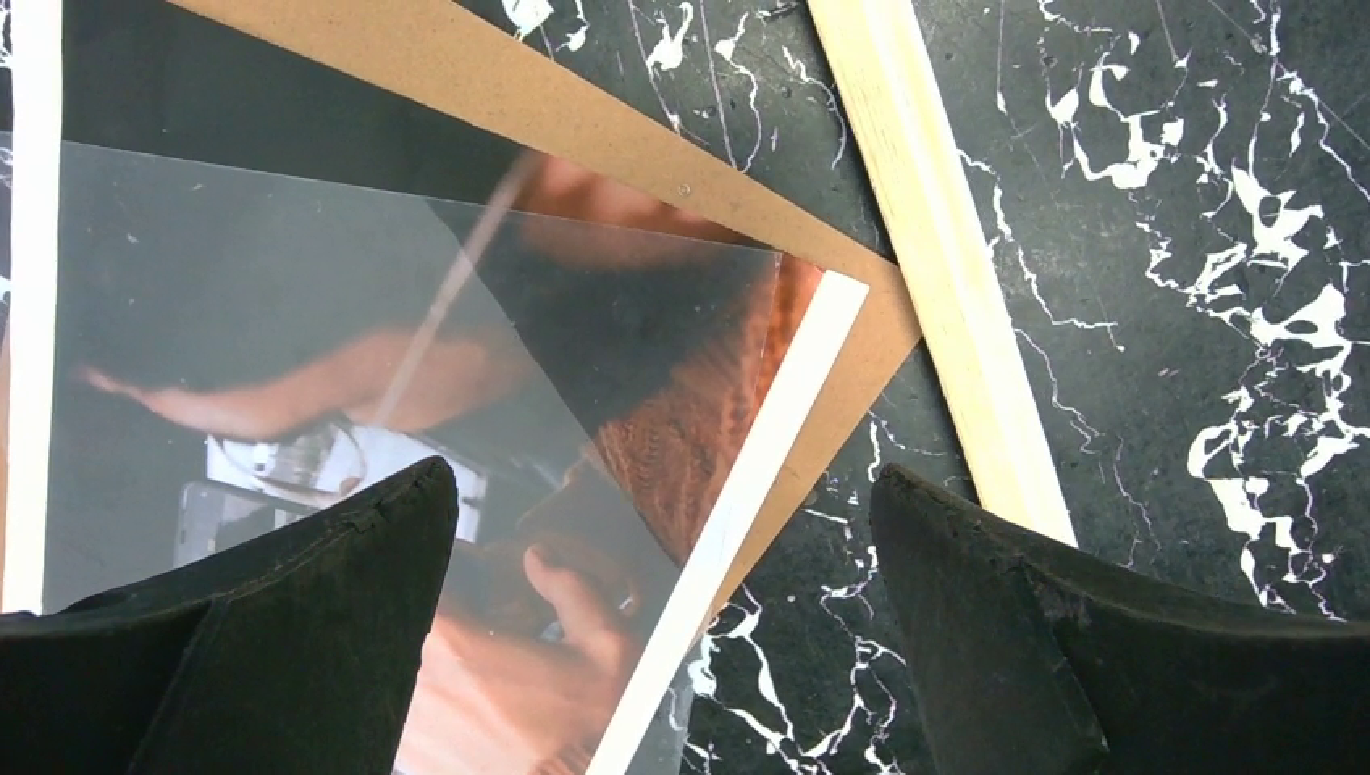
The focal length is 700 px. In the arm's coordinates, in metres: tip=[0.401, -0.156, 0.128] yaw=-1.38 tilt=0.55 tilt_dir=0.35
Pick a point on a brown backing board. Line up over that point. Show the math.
Brown backing board: pixel (416, 47)
Spot straight below the gripper: (694, 348)
Offset right in the picture ≈ -0.091 m
Offset up in the picture ≈ 0.098 m
Picture right, in the arm's axes = (cos(yaw), sin(yaw)) = (cos(-1.38), sin(-1.38)) = (0.190, -0.982)
Picture up, in the arm's axes = (-sin(yaw), cos(yaw)) = (0.982, 0.190)
Move = offset right × picture right + offset up × picture up = -0.091 × (0.190, -0.982) + 0.098 × (0.982, 0.190) = (0.079, 0.108) m
New position = tip + move = (0.401, -0.156) + (0.079, 0.108) = (0.480, -0.048) m
Length of the move = √(0.079² + 0.108²) = 0.134 m
Lined up before the move (within 0.02 m)? 0.134 ≥ 0.02, so no
